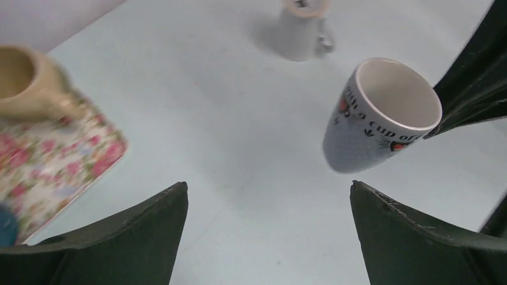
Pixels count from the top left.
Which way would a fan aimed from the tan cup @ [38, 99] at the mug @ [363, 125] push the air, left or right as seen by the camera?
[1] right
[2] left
1
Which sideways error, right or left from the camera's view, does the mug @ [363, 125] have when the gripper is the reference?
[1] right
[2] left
1
